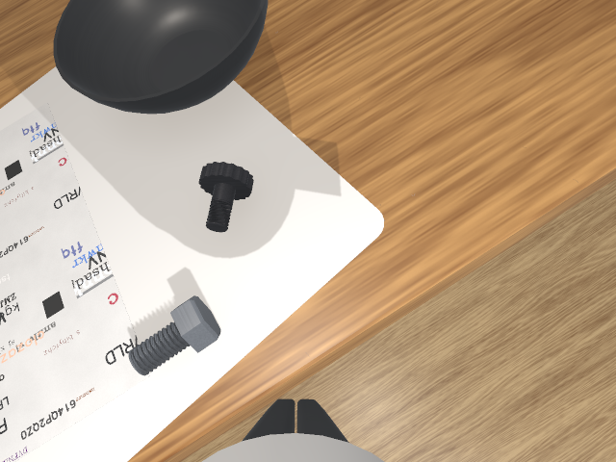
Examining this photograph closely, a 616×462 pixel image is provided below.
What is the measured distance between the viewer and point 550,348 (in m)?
0.889

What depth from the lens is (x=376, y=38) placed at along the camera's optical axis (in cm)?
39.6

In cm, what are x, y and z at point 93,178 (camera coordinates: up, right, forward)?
(4.4, -18.2, 40.3)

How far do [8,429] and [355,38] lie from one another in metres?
0.395

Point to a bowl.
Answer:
[156,50]

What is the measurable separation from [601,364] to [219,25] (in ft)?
2.819

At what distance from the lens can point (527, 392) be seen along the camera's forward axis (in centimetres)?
86.8

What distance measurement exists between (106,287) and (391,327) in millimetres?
711

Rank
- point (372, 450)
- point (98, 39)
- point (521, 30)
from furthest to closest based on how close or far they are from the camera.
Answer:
point (372, 450)
point (98, 39)
point (521, 30)

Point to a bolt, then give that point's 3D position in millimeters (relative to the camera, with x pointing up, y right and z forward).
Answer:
(177, 336), at (-67, -83, 302)

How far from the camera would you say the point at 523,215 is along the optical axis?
12.08 inches

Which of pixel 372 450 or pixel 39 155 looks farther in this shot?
pixel 372 450

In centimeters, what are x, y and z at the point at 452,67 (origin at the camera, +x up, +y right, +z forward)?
(12.6, 11.2, 36.6)

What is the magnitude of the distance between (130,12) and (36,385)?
12.95 inches

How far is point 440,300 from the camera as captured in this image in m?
0.970

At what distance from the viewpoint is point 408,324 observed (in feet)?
3.166

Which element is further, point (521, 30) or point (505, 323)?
point (505, 323)

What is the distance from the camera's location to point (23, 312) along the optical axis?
1.190 ft

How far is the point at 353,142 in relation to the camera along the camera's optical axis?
35.9cm
